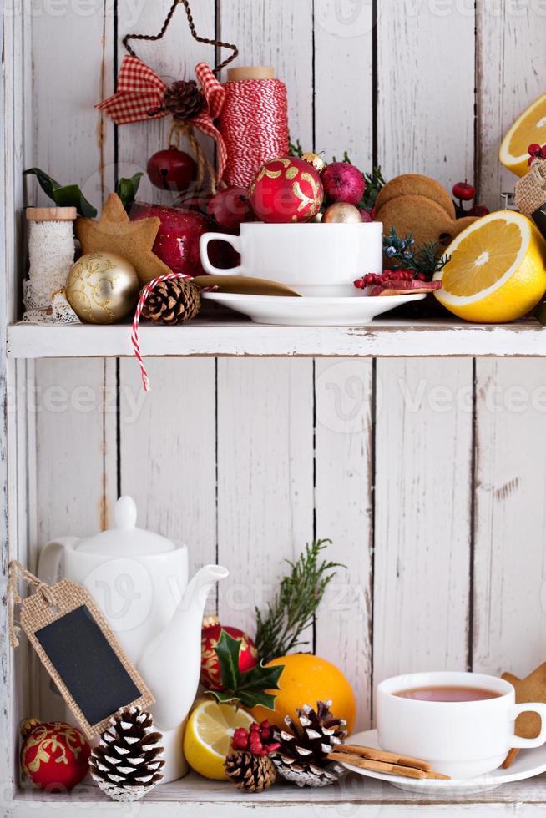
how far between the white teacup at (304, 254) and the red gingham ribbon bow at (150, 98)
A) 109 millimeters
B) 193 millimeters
B

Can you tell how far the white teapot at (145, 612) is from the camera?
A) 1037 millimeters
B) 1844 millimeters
A

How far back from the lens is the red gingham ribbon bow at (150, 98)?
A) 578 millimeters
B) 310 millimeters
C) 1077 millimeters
C

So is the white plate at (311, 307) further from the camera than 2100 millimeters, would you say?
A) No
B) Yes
A

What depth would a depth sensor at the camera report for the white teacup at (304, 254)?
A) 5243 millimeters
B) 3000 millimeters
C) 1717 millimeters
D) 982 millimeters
D

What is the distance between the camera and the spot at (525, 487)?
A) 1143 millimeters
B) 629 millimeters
A

